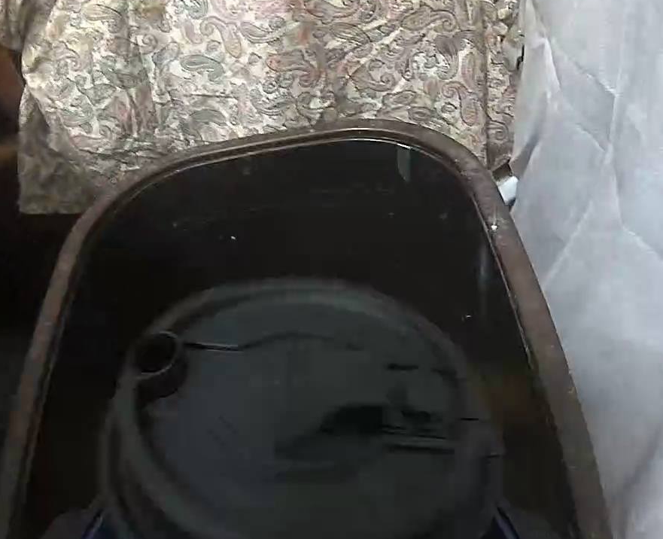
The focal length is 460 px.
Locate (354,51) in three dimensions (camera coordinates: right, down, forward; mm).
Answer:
(26, -223, 436)

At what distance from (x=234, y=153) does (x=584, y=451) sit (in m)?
0.219

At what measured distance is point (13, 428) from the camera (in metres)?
0.146

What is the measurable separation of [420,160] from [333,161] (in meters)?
0.047

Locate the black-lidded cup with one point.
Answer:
[299, 460]

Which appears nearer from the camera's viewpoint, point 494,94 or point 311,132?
point 311,132

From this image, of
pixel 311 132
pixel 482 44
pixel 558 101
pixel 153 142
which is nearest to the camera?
pixel 558 101

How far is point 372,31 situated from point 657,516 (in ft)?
1.476

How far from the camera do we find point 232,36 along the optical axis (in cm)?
41.0

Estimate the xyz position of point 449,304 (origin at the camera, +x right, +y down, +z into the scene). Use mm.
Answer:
(64, 18, 245)

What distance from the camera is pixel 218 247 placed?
280 millimetres

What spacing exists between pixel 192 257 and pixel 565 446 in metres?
0.228

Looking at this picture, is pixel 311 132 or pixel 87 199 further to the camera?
pixel 87 199

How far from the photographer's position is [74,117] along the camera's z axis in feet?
1.493

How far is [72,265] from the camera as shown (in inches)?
7.99

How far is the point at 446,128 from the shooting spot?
492 mm

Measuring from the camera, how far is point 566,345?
190 millimetres

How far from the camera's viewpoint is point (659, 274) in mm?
132
